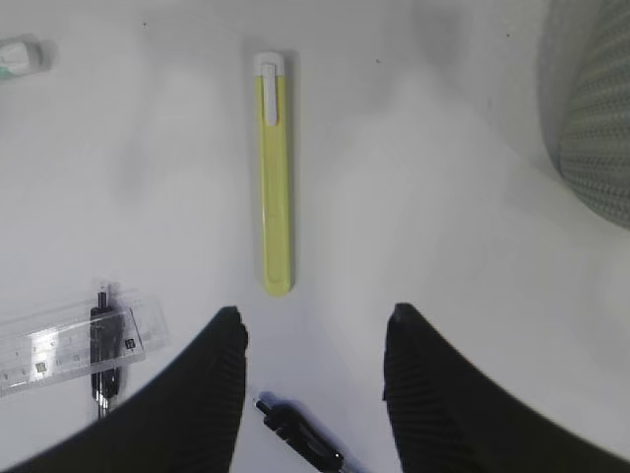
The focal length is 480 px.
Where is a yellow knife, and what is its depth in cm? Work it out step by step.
Pixel: (274, 171)
Edge pixels: (269, 52), (280, 295)
Size in the image = √((280 − 269)² + (295 − 52)²) = 243 px
Real size ≈ 12.7 cm
Depth = focal length × real size / size in the image = 480 × 12.7 / 243 = 25.1 cm
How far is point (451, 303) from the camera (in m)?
0.266
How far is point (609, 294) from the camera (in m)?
0.264
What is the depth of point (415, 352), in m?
0.092
